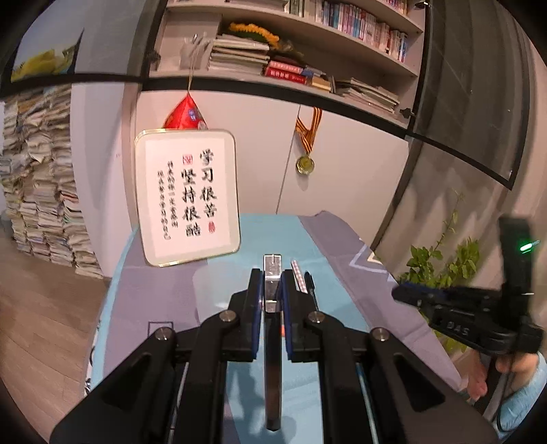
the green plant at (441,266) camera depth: 0.622 m
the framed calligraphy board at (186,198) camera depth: 0.350 m
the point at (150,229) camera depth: 0.320 m
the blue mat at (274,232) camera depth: 0.508 m
